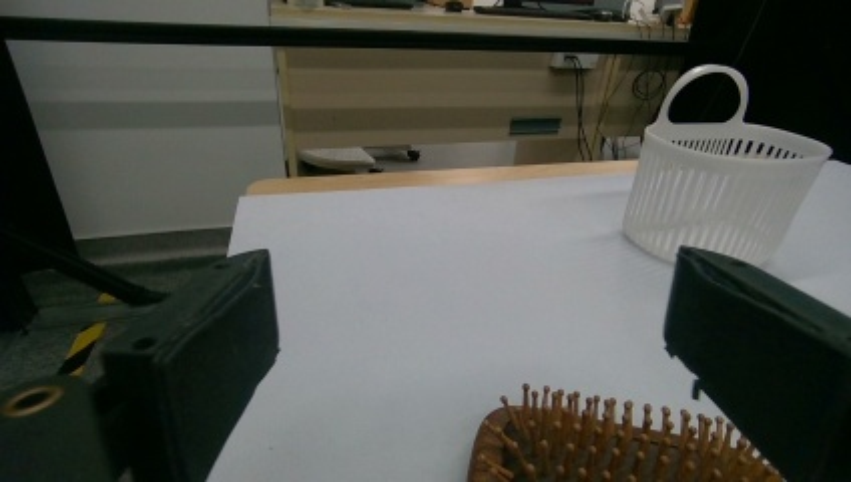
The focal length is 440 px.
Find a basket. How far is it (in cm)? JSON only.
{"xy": [725, 175], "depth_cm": 30.0}
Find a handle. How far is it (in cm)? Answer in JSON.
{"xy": [707, 69], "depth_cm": 34.9}
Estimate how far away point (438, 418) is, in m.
0.21
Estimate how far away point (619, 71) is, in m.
1.59
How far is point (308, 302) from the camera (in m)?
0.28
